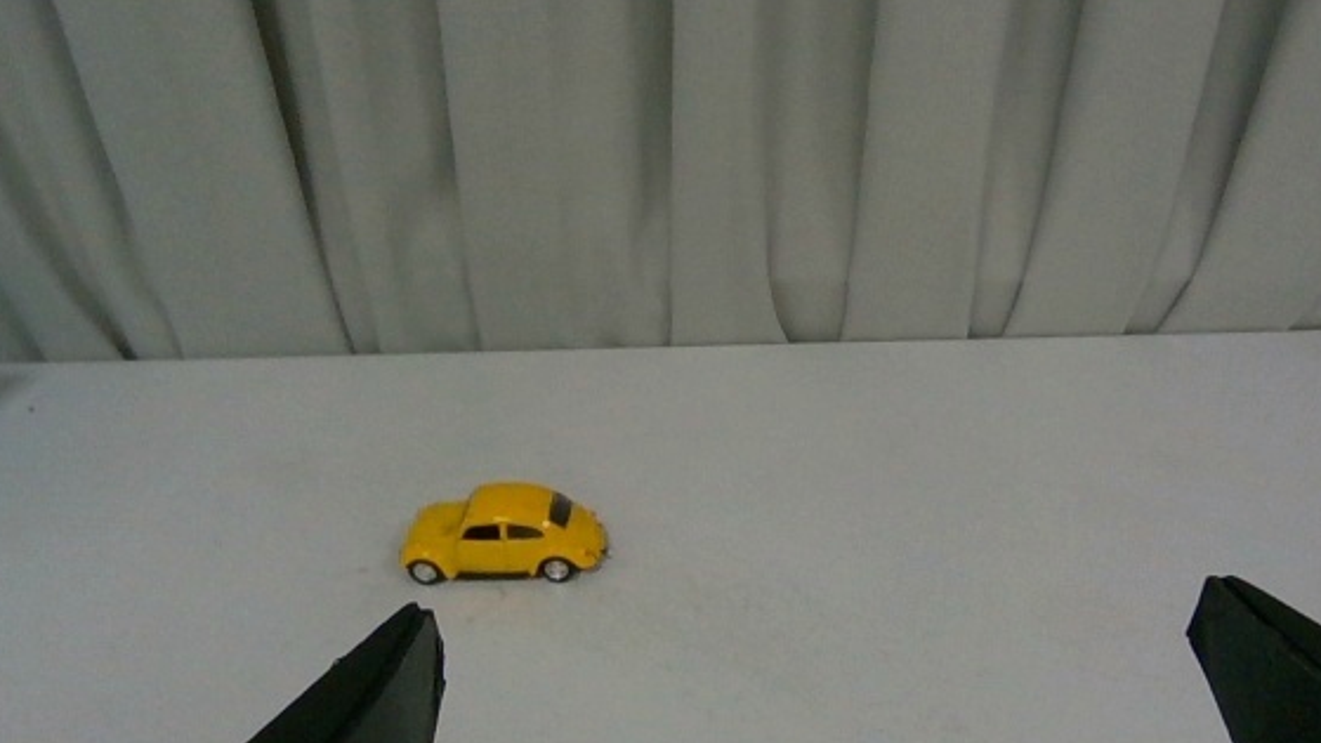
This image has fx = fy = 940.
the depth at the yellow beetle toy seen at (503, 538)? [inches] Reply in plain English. In this image, the depth of the yellow beetle toy seen at (503, 538) is roughly 18.2 inches.
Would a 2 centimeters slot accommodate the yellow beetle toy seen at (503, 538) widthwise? No.
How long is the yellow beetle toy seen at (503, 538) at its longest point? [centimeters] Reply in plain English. In the real world, the longest dimension of the yellow beetle toy seen at (503, 538) is about 10.2 centimeters.
